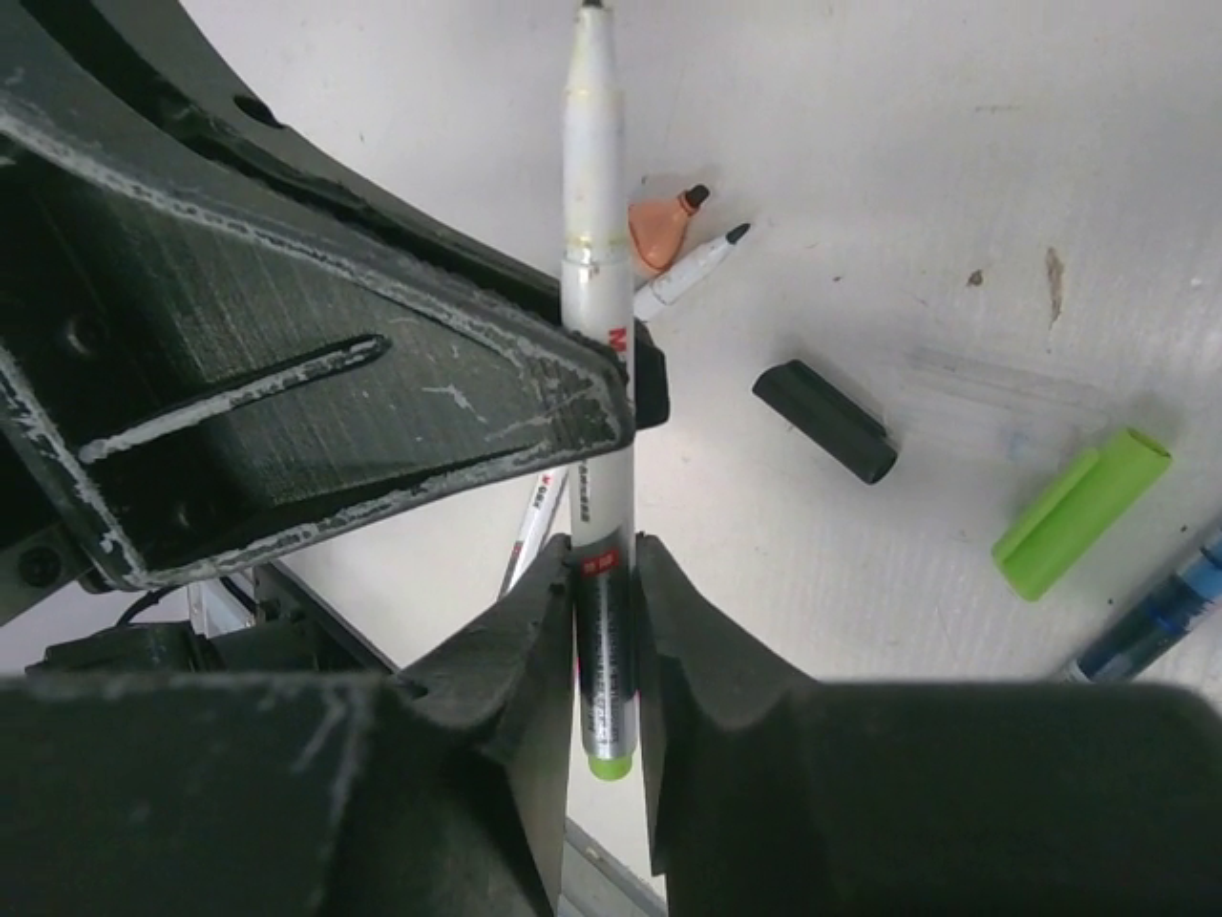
1. From the camera's view, can you rule out the blue pen at x=1186, y=597 being to the right of the black cap at x=791, y=386?
no
2. Suppose the left side of the image were blacked out. Would the blue pen at x=1186, y=597 be hidden?
no
3. If I put my fingers on the right side of the light green pen cap at x=1104, y=478, from the camera's view, are they between the light green pen cap at x=1104, y=478 and the white pen at x=663, y=291?
no
4. Is less or more of the light green pen cap at x=1104, y=478 found on the photo's left half than on its right half?
less
